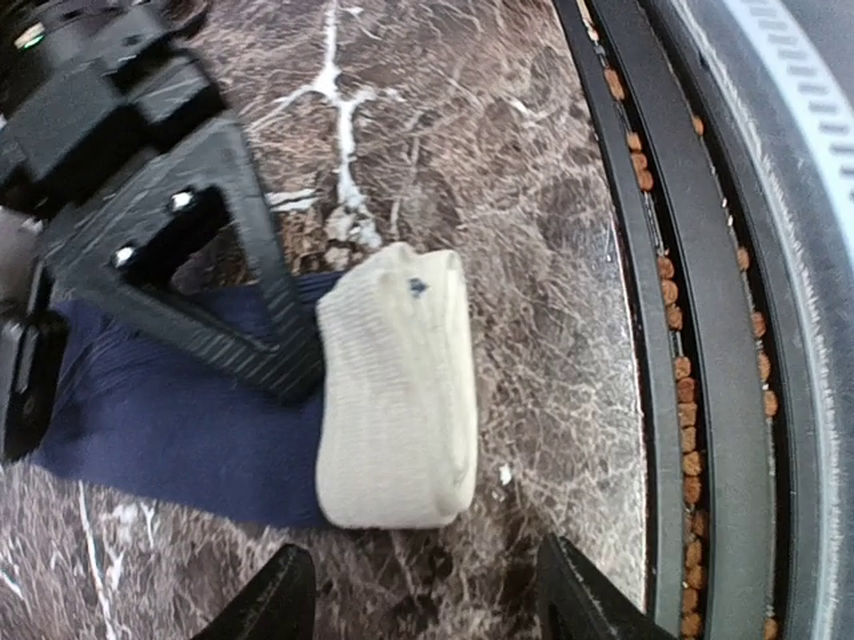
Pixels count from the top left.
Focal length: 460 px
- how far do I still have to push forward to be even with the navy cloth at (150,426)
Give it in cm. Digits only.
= 5.3
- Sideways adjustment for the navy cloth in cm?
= 9.9 left
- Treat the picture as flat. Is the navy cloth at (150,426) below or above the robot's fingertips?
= above
